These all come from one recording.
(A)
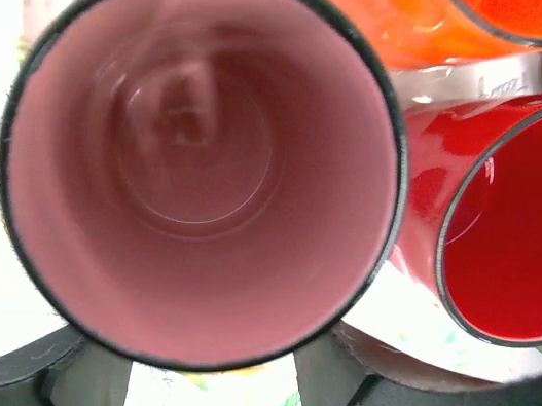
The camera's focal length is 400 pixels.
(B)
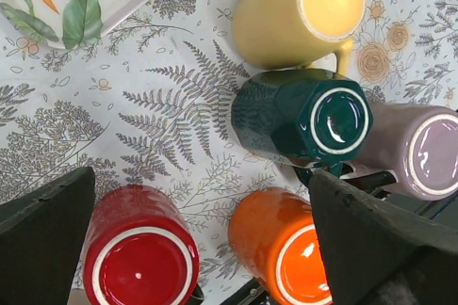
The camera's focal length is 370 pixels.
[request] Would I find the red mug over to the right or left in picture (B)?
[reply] Left.
